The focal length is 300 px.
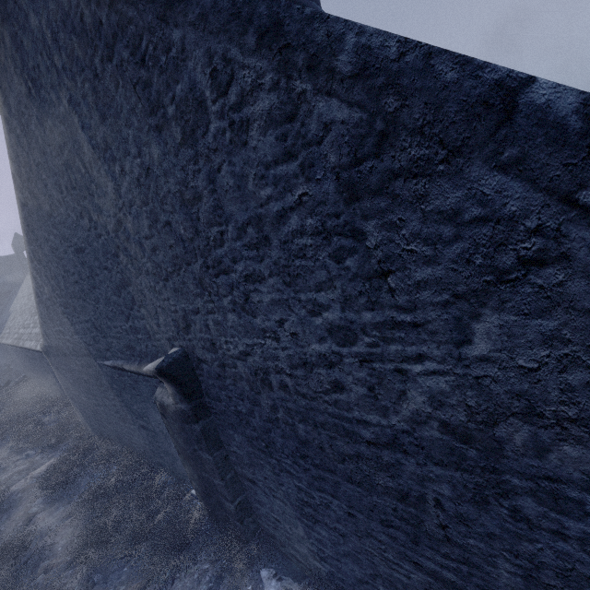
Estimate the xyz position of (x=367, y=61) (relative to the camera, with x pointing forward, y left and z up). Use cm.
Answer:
(139, -34, 110)

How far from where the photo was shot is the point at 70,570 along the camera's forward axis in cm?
503

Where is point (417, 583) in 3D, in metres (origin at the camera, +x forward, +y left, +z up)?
(2.49, -1.03, -2.43)

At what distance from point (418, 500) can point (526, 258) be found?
1878 mm

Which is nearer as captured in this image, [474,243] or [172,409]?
[474,243]

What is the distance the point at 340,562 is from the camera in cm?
324

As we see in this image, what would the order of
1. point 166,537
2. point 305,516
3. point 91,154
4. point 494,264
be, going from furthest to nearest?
point 166,537 → point 91,154 → point 305,516 → point 494,264

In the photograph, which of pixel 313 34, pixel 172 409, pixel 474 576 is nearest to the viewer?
pixel 313 34

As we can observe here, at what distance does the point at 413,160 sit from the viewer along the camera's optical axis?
1.37 m

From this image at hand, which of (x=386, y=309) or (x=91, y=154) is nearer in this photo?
(x=386, y=309)

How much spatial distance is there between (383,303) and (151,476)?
682cm

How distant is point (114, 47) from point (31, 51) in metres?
2.24

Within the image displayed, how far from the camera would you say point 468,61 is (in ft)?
3.92

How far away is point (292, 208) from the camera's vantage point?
192cm

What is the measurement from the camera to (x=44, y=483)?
7.24 m

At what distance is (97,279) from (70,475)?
19.1ft

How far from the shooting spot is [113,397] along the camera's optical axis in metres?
6.80

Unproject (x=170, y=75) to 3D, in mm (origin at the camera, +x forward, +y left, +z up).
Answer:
(2221, 940, 1655)

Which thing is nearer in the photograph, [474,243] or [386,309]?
[474,243]

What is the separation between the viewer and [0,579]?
5000 millimetres

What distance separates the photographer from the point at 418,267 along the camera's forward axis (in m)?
1.52

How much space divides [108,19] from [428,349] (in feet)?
11.7

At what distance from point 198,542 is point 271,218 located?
5356 mm
